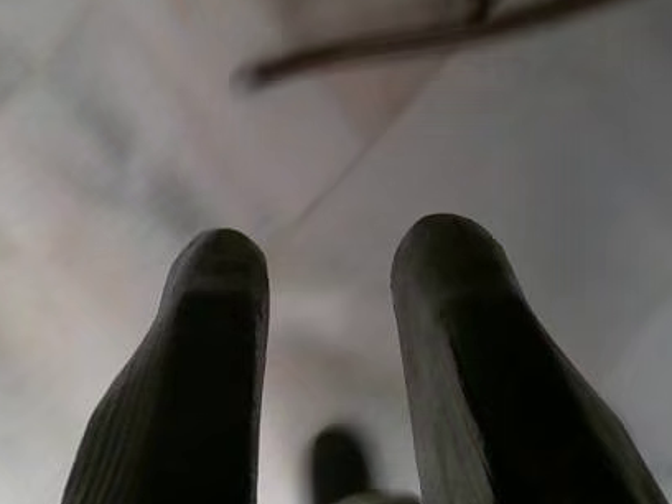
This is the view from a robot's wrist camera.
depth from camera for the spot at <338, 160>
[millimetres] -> 661
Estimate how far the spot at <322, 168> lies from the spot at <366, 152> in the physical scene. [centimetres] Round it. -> 5
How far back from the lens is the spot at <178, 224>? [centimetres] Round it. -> 64
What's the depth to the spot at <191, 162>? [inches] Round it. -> 25
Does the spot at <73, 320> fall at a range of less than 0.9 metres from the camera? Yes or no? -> Yes
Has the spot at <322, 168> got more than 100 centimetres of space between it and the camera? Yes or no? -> No
